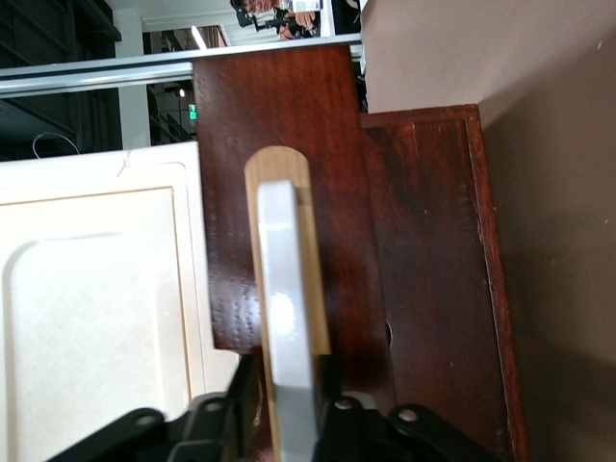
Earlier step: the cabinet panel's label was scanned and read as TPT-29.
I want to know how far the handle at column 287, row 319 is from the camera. 0.133 metres
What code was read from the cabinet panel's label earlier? TPT-29
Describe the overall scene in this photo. A black gripper reaches toward a white bar handle on a tan backing plate, mounted on a dark reddish-brown wooden panel. A white panel with a recessed design is on the left, and a plain brownish wall is on the right. Part of a person and some equipment can be seen at the top.
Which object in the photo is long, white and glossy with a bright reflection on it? It is a bar-shaped handle.
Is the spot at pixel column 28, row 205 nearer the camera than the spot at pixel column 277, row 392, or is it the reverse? the spot at pixel column 277, row 392
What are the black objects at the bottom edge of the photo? They are parts of the robot's or hand-held tool's gripper.
